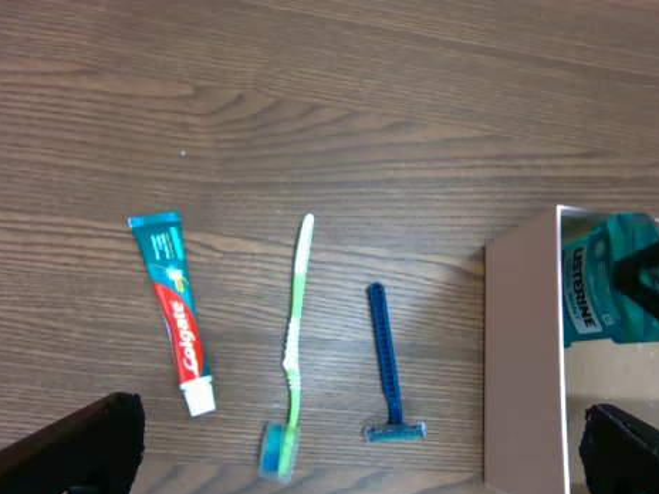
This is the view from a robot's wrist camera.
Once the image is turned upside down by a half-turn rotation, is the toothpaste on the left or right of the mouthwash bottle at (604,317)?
right

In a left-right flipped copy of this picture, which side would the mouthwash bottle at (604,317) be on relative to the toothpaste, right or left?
left

